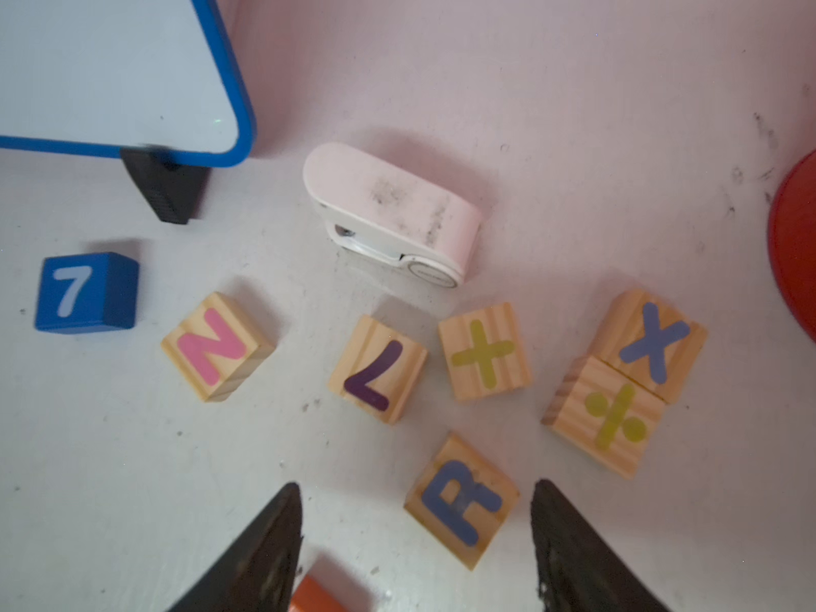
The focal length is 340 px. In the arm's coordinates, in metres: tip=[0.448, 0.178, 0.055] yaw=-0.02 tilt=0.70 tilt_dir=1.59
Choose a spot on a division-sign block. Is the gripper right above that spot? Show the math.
Division-sign block: at (608, 415)
Where the gripper would land: (426, 475)
Gap right in the picture ≈ 0.067 m
Gap up in the picture ≈ 0.019 m
Picture right, in the arm's axes = (cos(yaw), sin(yaw)) = (cos(-0.02), sin(-0.02)) = (1.000, -0.020)
Picture up, in the arm's axes = (-sin(yaw), cos(yaw)) = (0.020, 1.000)
Move = gap right × picture right + gap up × picture up = 0.067 × (1.000, -0.020) + 0.019 × (0.020, 1.000) = (0.067, 0.018) m
Goal = tip + move = (0.448, 0.178) + (0.067, 0.018) = (0.515, 0.196) m
Length of the move = √(0.067² + 0.018²) = 0.069 m
Lined up (within 0.02 m)? 0.069 ≥ 0.02, so no
